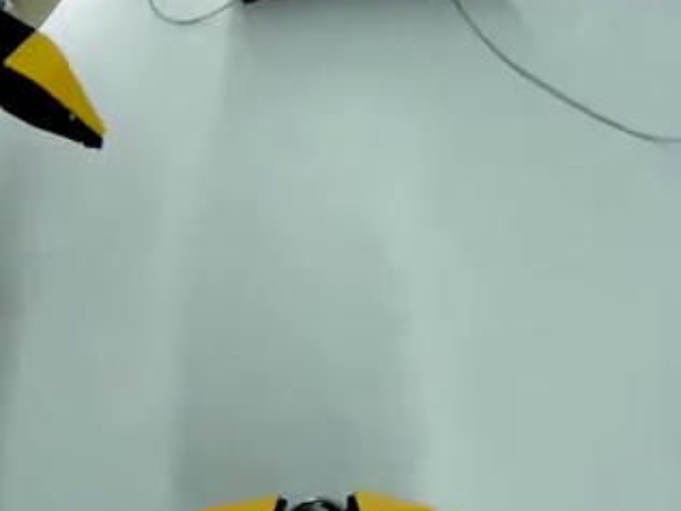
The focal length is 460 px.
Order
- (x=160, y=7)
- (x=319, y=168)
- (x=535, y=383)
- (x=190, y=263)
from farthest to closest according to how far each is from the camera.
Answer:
(x=160, y=7), (x=319, y=168), (x=190, y=263), (x=535, y=383)

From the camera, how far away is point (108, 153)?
234 mm

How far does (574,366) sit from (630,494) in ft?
0.20

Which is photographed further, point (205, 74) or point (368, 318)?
point (205, 74)

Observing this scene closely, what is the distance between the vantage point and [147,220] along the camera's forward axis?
0.680ft

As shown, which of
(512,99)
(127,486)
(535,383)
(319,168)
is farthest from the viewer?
(512,99)

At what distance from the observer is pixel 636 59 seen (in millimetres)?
293

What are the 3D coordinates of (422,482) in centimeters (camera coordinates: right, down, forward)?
(3.0, 8.0, 14.5)

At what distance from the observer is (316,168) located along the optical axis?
22.2 centimetres

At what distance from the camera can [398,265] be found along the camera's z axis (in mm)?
192

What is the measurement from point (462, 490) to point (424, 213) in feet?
0.40

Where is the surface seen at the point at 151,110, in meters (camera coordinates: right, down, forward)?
(-0.115, -0.091, 0.252)

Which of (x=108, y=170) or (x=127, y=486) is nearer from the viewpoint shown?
(x=127, y=486)

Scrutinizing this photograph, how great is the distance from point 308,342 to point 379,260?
4.7 cm

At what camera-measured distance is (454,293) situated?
0.606ft

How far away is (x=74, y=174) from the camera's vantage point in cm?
22.7

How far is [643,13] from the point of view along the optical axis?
0.35 meters

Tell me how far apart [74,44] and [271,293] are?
315 millimetres

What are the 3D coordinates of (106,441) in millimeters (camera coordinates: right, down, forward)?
(-93, 73, 151)

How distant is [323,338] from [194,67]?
0.21m

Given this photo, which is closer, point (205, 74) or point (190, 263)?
point (190, 263)

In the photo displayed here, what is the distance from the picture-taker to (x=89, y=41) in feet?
1.03

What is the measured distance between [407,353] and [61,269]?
16.8 centimetres
